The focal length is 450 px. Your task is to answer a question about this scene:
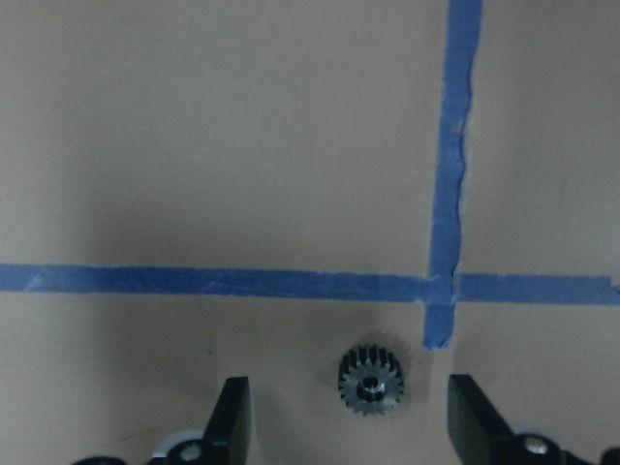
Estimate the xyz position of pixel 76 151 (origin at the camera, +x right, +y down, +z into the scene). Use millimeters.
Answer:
(-77, -27, 146)

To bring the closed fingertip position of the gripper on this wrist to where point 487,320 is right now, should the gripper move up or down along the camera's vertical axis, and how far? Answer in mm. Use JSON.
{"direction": "up", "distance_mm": 28}

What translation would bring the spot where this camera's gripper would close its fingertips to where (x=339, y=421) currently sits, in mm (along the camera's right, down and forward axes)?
(-3, 11, 3)

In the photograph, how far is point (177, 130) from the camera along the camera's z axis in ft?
0.469

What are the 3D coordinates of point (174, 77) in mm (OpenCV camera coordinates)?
(-43, -49, 139)

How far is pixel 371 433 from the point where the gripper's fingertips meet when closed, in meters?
0.018

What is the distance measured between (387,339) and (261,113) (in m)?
0.087

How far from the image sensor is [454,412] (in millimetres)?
144

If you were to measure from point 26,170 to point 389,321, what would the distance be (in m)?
0.131

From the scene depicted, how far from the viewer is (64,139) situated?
5.72 inches

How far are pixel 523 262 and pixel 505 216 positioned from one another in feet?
0.055

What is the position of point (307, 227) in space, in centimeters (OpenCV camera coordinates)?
(-0.2, -0.2, 14.8)

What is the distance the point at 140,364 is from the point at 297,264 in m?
0.069

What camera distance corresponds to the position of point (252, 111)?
0.141m

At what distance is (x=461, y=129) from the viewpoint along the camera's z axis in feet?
0.457

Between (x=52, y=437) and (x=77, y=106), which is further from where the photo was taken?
(x=52, y=437)

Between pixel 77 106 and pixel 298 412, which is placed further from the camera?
pixel 298 412

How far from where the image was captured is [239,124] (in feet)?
0.465

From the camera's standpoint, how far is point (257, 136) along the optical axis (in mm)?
142

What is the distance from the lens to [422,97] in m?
0.138

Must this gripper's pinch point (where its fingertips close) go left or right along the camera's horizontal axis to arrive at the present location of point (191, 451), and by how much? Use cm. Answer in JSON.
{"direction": "left", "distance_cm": 4.1}

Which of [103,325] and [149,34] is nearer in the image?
[149,34]

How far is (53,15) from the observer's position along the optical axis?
0.137m

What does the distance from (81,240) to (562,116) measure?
0.160 meters

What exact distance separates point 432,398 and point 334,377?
36mm
